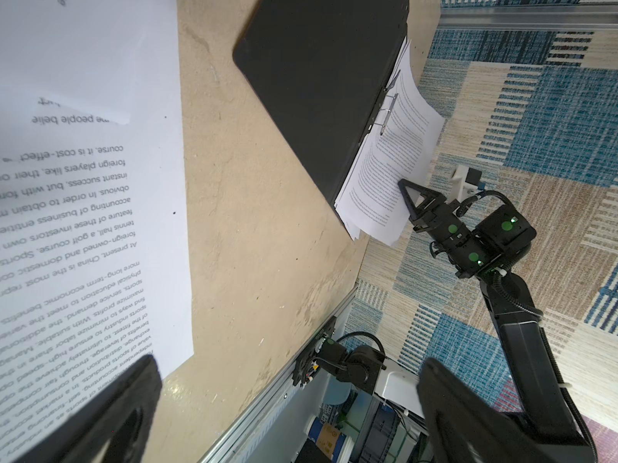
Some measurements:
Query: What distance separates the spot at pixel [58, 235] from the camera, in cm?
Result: About 11.2 centimeters
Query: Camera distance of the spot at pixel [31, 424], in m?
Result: About 0.129 meters
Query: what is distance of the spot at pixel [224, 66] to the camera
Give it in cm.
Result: About 15.9 centimeters
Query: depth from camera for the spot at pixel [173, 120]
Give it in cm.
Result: About 14.1 centimeters
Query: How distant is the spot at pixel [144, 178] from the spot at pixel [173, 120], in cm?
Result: About 3.5 centimeters
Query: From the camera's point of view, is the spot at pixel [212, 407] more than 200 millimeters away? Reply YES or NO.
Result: YES
